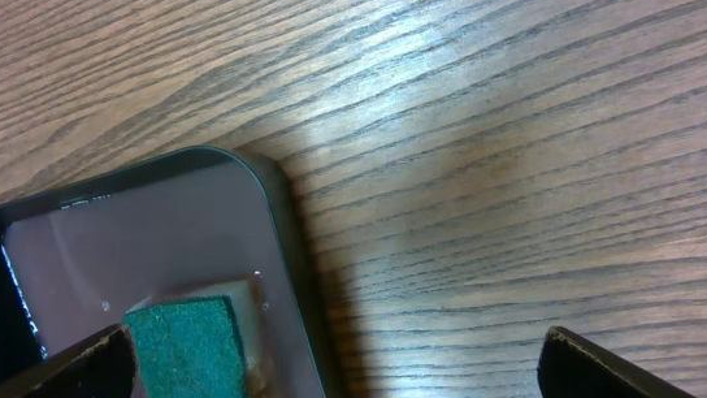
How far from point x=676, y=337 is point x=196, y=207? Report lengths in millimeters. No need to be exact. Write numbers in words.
Two hundred ten millimetres
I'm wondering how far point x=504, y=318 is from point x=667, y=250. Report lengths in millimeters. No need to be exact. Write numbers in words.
Sixty-six millimetres
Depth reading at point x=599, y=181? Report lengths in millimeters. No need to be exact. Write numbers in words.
One hundred sixty-six millimetres
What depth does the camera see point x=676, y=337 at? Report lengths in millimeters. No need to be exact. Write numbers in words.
One hundred seventy-three millimetres
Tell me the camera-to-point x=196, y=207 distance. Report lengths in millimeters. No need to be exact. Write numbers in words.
One hundred ninety-five millimetres
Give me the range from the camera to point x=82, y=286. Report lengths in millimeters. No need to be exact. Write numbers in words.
Two hundred seventeen millimetres
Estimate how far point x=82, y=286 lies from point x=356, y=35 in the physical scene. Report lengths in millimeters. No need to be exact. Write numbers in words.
One hundred ninety millimetres
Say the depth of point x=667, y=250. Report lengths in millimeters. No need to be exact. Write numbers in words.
One hundred sixty-seven millimetres
